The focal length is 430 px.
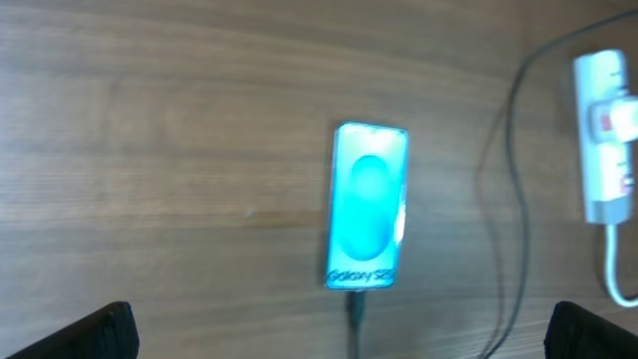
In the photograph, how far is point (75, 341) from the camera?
7.6 centimetres

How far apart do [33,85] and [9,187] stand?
6.8cm

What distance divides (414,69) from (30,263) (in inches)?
13.49

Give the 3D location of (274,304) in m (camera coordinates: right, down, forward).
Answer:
(-0.036, 0.104, 0.357)

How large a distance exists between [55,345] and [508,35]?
0.483 meters

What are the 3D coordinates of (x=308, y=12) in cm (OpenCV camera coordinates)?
(-0.8, -14.2, 35.8)

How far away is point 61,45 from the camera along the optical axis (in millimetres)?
294

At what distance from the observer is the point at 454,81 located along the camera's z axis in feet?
1.372

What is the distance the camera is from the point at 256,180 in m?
0.347

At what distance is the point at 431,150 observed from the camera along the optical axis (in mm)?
410

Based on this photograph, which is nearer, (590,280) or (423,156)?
(423,156)

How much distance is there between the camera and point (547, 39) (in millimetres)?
466

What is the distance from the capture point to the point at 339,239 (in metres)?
0.368

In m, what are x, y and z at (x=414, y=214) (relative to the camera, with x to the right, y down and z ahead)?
(0.093, 0.034, 0.405)

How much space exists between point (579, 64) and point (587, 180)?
0.459ft

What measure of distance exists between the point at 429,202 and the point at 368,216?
0.074 metres

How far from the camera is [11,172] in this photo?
28.6 cm

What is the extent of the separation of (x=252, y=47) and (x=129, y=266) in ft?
0.625

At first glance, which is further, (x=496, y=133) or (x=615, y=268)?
(x=615, y=268)

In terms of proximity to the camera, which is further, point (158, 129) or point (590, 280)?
point (590, 280)

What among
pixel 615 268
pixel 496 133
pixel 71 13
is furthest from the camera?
pixel 615 268

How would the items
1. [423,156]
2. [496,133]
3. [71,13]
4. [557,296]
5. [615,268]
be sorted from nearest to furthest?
[71,13] → [423,156] → [496,133] → [557,296] → [615,268]

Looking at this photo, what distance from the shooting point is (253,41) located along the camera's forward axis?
13.46 inches
